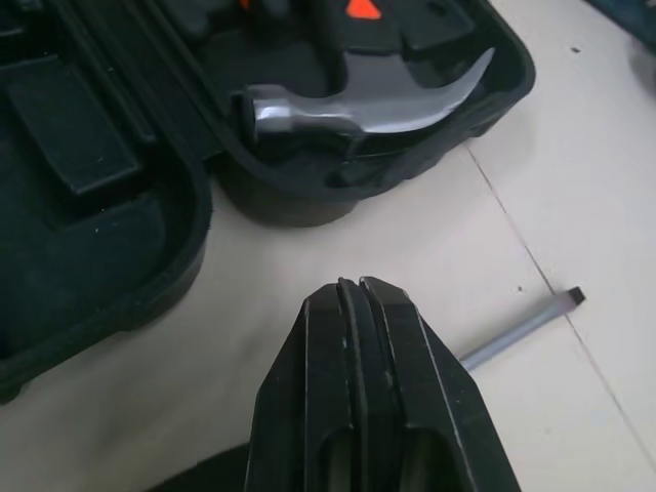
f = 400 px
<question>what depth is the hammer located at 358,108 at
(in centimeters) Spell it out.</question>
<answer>fifteen centimetres</answer>
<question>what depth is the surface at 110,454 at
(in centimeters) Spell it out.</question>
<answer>ten centimetres</answer>
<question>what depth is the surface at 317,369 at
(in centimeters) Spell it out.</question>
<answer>six centimetres</answer>
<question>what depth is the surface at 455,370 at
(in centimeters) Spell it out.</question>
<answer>seven centimetres</answer>
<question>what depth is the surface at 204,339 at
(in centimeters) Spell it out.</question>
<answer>twelve centimetres</answer>
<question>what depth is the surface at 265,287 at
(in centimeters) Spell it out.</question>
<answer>thirteen centimetres</answer>
